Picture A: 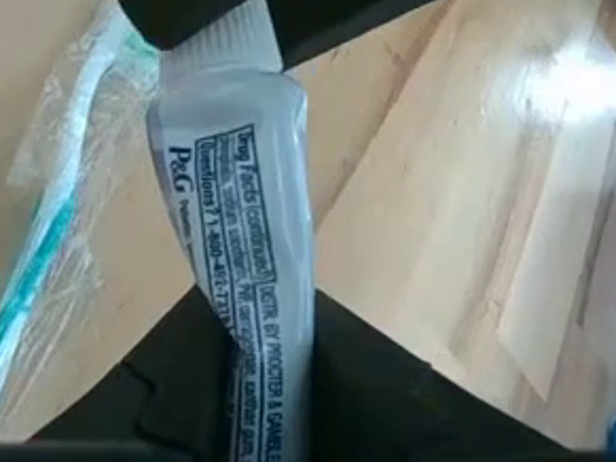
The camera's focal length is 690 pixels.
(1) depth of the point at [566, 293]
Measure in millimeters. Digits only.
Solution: 333
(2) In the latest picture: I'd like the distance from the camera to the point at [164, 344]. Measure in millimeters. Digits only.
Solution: 80
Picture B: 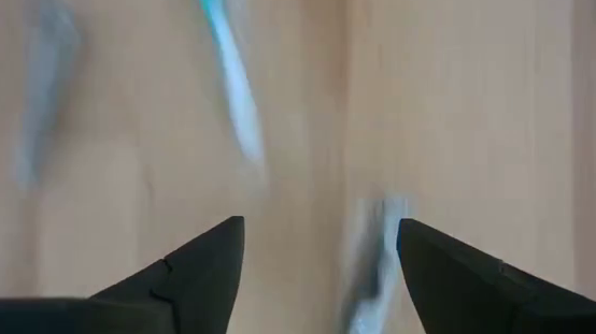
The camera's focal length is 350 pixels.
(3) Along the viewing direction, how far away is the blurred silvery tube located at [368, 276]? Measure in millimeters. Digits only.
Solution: 156
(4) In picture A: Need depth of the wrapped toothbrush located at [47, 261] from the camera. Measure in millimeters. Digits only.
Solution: 143
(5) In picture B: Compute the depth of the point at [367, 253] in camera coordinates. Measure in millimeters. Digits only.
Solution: 158
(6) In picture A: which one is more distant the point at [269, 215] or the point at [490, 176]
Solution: point at [490, 176]
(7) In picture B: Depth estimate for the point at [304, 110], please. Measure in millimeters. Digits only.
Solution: 158
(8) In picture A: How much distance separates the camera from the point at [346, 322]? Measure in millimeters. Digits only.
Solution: 91
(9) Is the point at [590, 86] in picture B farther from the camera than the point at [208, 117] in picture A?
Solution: yes
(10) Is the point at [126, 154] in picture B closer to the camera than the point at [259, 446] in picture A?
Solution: no
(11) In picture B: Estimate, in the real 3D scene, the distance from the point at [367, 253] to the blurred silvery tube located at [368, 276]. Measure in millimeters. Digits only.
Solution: 10
